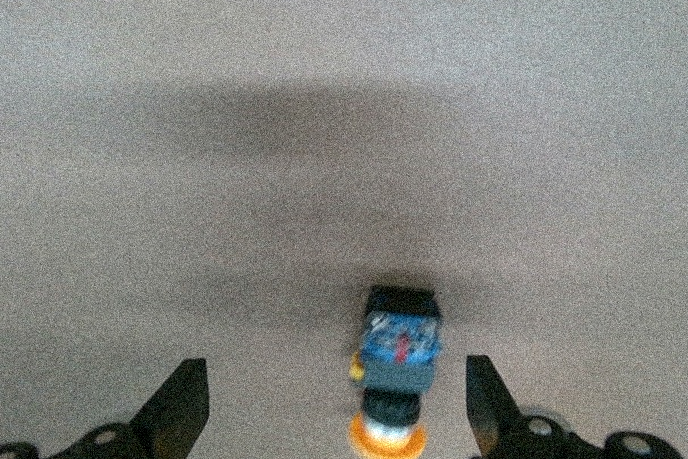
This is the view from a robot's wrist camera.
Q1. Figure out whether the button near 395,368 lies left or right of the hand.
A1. Right.

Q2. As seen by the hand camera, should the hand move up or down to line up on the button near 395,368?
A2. Down.

